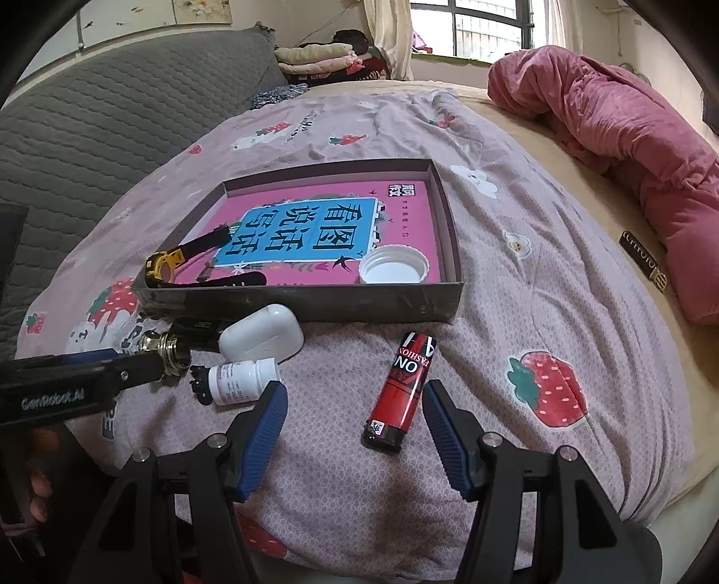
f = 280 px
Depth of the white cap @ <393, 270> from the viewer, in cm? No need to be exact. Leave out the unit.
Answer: 20
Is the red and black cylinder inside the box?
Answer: No, it's on the bedding.
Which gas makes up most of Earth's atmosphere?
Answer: Nitrogen
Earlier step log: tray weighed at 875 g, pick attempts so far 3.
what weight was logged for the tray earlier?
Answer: The tray was logged at 875 g.
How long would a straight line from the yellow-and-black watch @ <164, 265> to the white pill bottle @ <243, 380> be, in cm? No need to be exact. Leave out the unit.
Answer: 17
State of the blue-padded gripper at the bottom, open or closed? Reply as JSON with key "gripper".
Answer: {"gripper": "open"}
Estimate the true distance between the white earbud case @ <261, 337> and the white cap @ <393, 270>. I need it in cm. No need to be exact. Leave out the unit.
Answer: 10
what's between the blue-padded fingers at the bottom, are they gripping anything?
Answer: The blue-padded fingers aren't gripping anything.
